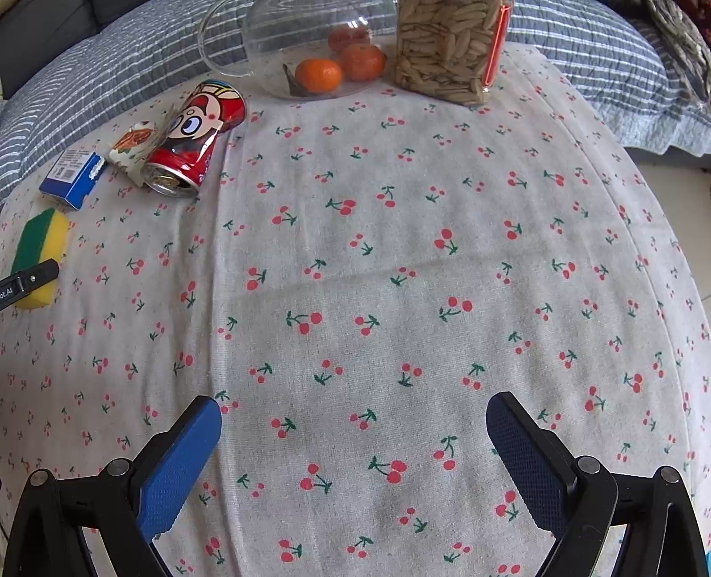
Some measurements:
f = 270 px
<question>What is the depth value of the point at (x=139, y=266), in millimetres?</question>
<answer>184 millimetres</answer>
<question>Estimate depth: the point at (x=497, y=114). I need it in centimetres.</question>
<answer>20.8 centimetres</answer>
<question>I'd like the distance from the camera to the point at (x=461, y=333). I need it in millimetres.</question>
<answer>154 millimetres</answer>
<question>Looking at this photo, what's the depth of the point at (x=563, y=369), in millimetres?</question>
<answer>142 millimetres</answer>
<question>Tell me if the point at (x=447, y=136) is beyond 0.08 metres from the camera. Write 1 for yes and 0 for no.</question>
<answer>1</answer>
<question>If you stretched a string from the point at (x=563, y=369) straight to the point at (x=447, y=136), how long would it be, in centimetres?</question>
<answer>17.7 centimetres</answer>
